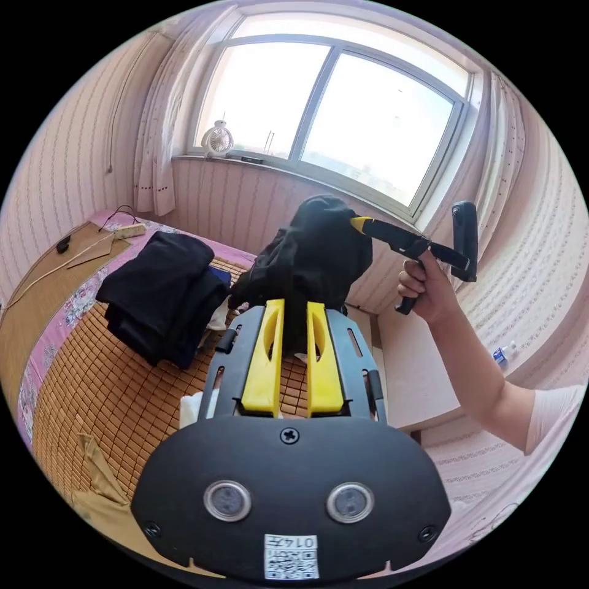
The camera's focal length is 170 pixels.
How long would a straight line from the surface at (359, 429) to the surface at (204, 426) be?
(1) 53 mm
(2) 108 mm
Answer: (1)
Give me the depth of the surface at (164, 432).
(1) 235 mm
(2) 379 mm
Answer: (1)
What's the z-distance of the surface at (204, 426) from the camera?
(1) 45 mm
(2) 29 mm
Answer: (1)
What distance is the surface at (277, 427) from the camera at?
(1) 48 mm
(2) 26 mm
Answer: (1)
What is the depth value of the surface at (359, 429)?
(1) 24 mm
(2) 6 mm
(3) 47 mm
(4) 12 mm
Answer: (3)
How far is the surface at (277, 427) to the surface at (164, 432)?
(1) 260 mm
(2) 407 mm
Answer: (2)
